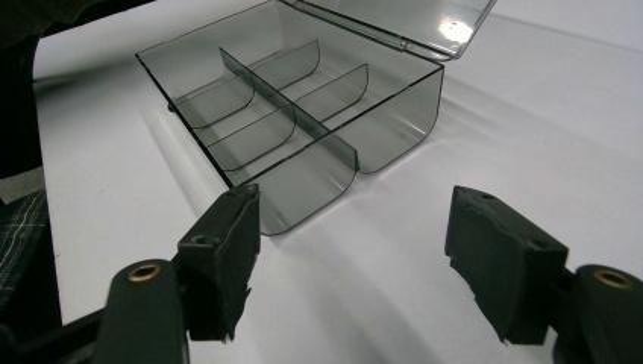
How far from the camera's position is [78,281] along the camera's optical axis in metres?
0.169

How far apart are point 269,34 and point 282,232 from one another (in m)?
0.199

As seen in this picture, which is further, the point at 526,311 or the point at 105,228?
the point at 105,228

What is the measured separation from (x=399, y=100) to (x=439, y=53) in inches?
1.52

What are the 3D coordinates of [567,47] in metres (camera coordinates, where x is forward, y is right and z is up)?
(0.241, 0.182, 0.099)

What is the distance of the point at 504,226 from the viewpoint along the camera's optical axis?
7.2cm

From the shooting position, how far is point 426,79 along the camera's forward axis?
0.163 metres

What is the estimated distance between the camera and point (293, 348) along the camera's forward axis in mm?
131

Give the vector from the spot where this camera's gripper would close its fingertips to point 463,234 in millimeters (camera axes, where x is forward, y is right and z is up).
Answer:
(-24, 30, -8)

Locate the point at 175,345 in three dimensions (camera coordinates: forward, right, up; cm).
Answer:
(4.8, -2.2, -2.4)

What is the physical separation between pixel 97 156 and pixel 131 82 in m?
0.112

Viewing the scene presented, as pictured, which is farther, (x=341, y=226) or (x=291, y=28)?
(x=291, y=28)

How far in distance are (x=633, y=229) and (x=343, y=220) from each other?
0.126 metres

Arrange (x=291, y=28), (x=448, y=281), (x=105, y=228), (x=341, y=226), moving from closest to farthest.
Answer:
(x=448, y=281), (x=341, y=226), (x=105, y=228), (x=291, y=28)

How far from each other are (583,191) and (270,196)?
0.149 meters

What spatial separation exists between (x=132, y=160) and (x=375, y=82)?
0.585ft

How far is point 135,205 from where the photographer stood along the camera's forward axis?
20.1 cm

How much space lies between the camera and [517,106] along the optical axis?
0.206 meters

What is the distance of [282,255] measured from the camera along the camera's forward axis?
16.1 cm

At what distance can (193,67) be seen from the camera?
0.880 feet

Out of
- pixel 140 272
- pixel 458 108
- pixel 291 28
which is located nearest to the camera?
pixel 140 272

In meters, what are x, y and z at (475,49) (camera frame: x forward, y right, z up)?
(0.259, 0.122, 0.105)

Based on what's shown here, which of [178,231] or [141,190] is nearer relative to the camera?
[178,231]

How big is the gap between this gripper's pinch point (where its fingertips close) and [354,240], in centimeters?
5.3

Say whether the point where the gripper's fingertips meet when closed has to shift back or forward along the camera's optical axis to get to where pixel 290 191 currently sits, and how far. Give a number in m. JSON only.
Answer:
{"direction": "forward", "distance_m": 0.038}

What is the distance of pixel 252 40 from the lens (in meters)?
0.284

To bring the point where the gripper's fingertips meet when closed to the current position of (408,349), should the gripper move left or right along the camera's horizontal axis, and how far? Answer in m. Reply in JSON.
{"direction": "right", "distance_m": 0.024}
